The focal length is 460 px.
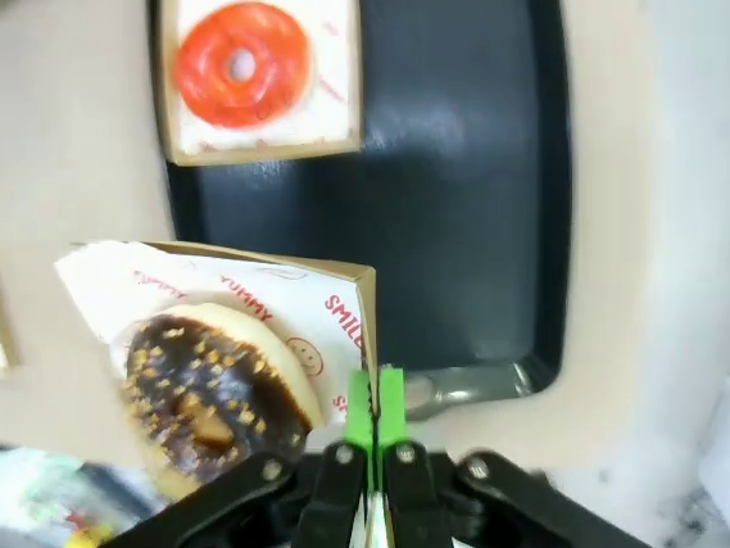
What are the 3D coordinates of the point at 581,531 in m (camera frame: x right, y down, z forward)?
(0.043, 0.051, 0.075)

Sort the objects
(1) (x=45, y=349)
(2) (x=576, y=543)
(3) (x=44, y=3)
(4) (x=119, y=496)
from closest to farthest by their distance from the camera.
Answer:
1. (2) (x=576, y=543)
2. (3) (x=44, y=3)
3. (1) (x=45, y=349)
4. (4) (x=119, y=496)

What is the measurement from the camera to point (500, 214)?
32.8 cm

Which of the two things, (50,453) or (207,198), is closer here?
(207,198)

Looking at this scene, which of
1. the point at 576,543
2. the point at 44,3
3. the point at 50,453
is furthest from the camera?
the point at 50,453

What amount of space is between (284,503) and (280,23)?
272mm

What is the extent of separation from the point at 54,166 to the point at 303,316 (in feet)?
1.099

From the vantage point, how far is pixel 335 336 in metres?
0.156

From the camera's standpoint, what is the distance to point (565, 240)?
0.310 metres

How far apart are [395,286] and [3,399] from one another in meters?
0.510

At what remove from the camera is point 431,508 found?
0.280 feet

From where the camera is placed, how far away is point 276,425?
0.511ft

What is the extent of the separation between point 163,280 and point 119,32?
27.2 centimetres

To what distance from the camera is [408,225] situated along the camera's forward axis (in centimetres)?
33.5

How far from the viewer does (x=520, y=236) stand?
332 millimetres

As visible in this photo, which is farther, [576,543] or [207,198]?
[207,198]

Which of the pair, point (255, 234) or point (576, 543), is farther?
point (255, 234)

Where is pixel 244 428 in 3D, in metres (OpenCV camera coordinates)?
(-0.042, 0.054, 0.154)

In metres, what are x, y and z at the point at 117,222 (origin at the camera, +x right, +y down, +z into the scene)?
(-0.210, -0.043, 0.356)

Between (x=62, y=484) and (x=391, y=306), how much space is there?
0.774 meters

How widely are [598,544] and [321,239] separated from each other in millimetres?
292

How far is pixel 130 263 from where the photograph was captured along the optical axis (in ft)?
0.528

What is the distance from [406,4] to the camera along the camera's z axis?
0.932 ft
